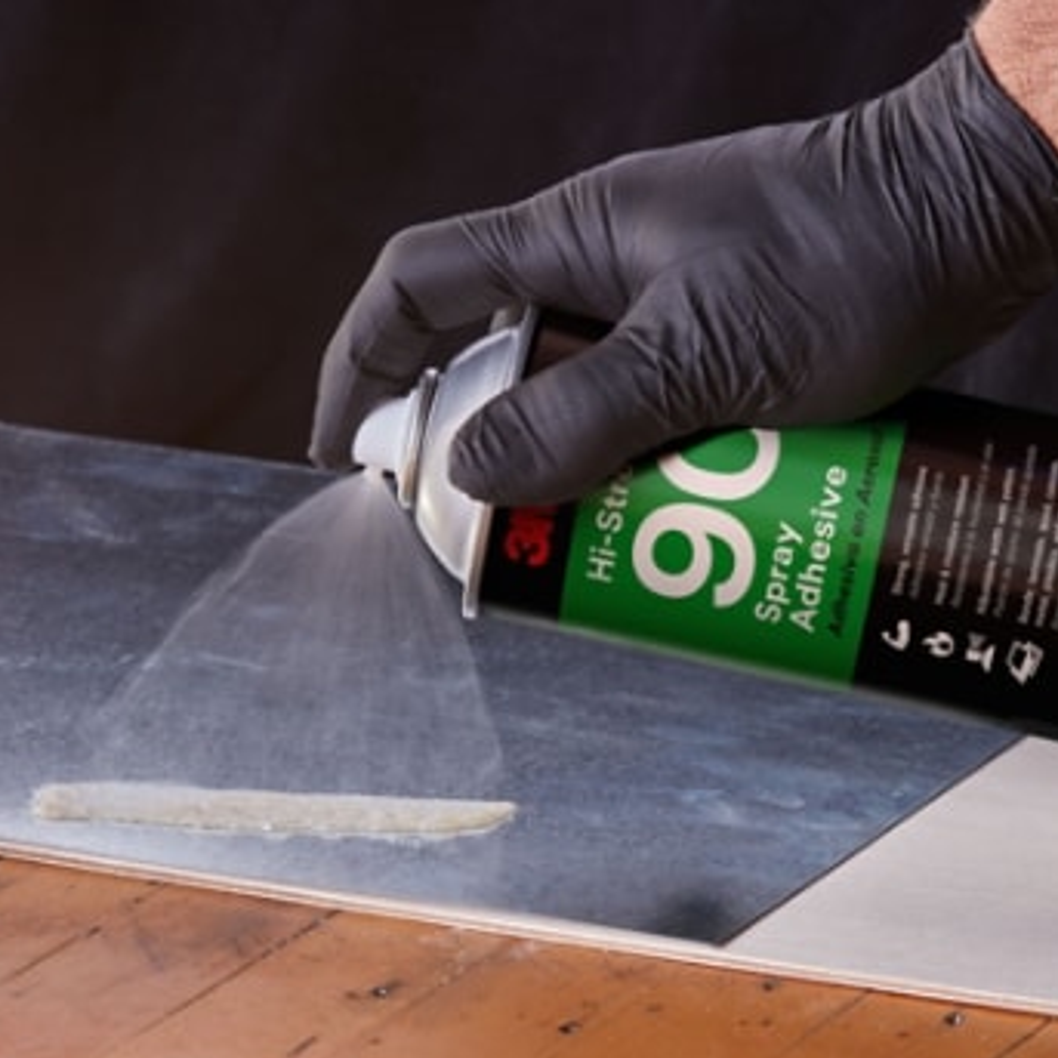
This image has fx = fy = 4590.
> how long the spray nozzle in real life
Report lengths in cm. Answer in JSON.
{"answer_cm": 2.9}
> I'd like the real length of the sprayed adhesive patch at (266, 812), please. Report lengths in cm. Answer in JSON.
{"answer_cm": 11.1}
> How far from the camera would you say the sprayed adhesive patch at (266, 812) is in cm? Answer in JSON.
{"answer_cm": 107.0}
> Along the viewing direction, how far away is the spray adhesive can at (920, 562) in cm? Answer in JSON.
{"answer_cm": 99.1}
> How far away does the black nitrile glove sit from the point where this was shot in cm? Answer in JSON.
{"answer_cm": 101.4}
